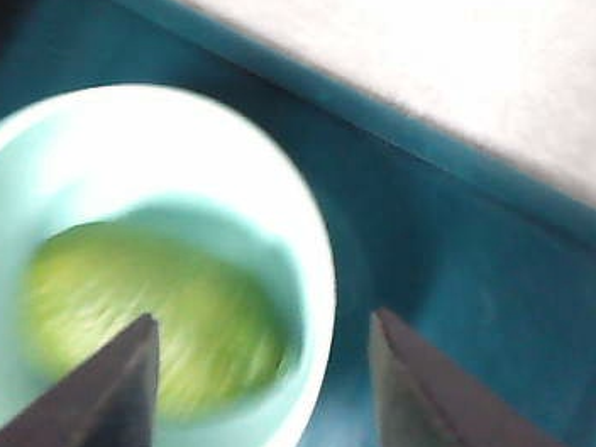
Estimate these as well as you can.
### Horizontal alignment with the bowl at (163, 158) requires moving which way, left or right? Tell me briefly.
The bowl at (163, 158) is positioned to the gripper's left.

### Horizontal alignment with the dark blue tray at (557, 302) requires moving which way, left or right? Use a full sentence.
The dark blue tray at (557, 302) is positioned to the gripper's right.

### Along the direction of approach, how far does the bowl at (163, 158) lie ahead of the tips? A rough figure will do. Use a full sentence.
Counting only the direction the gripper points, the bowl at (163, 158) is ahead of the jaw tips by 12 centimetres.

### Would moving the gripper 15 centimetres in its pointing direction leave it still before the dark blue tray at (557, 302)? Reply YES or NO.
NO

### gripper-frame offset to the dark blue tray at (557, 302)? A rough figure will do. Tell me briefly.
It's 9 centimetres right, 5 centimetres down and 9 centimetres forward.

